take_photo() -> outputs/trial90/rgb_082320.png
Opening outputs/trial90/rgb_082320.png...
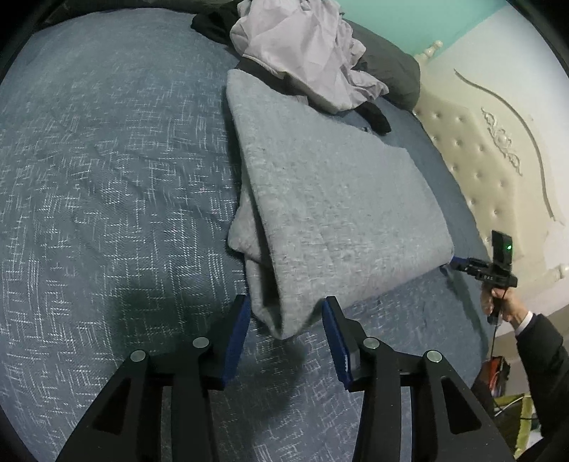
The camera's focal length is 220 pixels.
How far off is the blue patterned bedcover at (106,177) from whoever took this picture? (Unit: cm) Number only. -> 11.5
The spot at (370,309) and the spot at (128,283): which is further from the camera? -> spot at (370,309)
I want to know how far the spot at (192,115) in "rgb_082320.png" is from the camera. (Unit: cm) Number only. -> 18.2
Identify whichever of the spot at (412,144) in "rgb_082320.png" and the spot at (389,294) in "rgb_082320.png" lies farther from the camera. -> spot at (412,144) in "rgb_082320.png"
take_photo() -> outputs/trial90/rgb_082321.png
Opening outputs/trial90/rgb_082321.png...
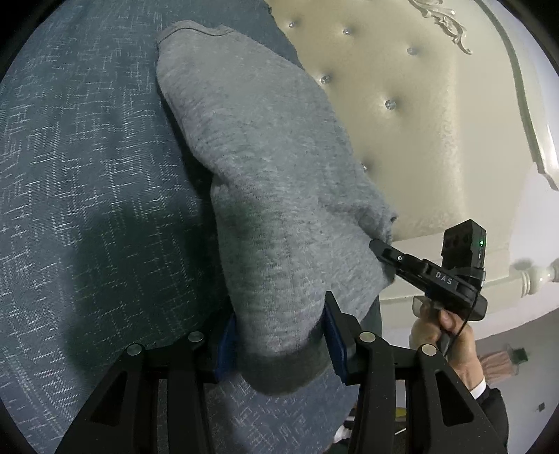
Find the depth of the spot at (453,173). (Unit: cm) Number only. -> 26.6
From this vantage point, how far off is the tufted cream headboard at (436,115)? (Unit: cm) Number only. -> 25.0
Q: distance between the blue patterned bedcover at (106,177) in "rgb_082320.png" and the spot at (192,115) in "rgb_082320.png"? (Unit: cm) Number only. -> 11.2
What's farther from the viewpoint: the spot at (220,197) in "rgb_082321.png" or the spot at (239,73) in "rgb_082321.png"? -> spot at (239,73) in "rgb_082321.png"
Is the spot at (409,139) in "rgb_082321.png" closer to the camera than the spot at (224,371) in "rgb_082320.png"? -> no
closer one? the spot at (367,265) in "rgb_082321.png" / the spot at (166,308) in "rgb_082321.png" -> spot at (166,308) in "rgb_082321.png"
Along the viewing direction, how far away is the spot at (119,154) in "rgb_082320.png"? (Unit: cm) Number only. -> 12.6
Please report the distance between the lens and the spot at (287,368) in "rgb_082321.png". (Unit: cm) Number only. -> 8.8
